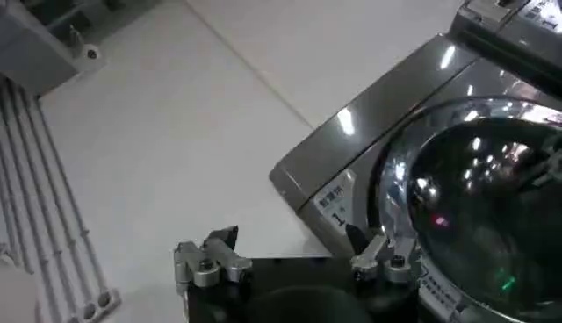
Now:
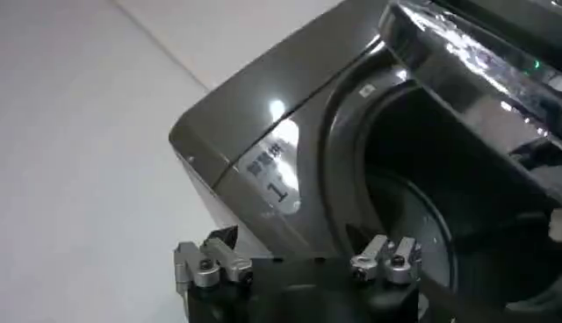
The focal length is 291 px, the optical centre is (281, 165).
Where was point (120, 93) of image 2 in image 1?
[224, 113]
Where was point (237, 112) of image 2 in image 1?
[314, 161]
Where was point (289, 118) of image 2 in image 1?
[350, 166]
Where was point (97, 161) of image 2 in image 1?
[210, 168]
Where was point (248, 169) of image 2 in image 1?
[320, 203]
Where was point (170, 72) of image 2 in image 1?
[262, 93]
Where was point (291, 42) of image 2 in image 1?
[354, 104]
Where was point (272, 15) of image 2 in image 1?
[349, 31]
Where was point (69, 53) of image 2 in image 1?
[188, 82]
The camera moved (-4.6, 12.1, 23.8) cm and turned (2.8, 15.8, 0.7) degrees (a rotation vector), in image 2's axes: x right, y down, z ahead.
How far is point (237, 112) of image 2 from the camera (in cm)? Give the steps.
Same point in image 1: (314, 161)
Lens distortion: small
With the camera's turn undone = (314, 161) rotated by (-2.8, -15.8, -0.7) degrees = (233, 175)
Shift in y = 175 - 112 = 63 px
Pixels from centre = 175 - 165 = 10 px
Depth = (focal length * move down - pixels from centre * move ahead) / shift = (291 * 12.1 - 10 * 23.8) / 63 = (3521.1 - 238) / 63 = 3283.1 / 63 = 52.1 cm
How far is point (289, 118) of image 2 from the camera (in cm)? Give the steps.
Same point in image 1: (350, 166)
Lens distortion: small
With the camera's turn undone = (350, 166) rotated by (-2.8, -15.8, -0.7) degrees = (269, 180)
Shift in y = 180 - 118 = 62 px
Pixels from centre = 180 - 165 = 15 px
Depth = (focal length * move down - pixels from centre * move ahead) / shift = (291 * 12.1 - 15 * 23.8) / 62 = (3521.1 - 357) / 62 = 3164.1 / 62 = 51.0 cm
